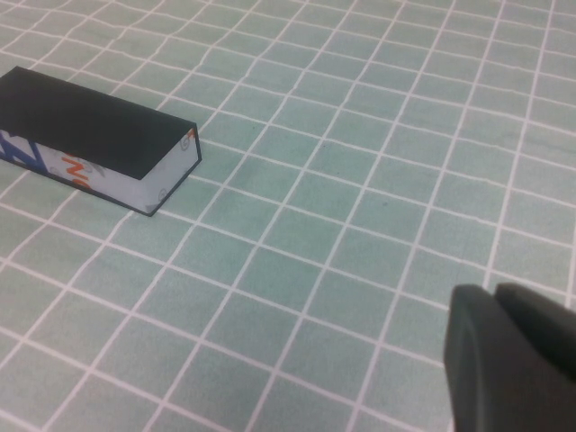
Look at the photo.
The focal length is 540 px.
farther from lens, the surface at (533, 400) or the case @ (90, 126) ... The case @ (90, 126)
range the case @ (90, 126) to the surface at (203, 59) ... 18.1 centimeters
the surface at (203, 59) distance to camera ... 55.0 centimeters
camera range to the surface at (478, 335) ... 9.0 centimeters
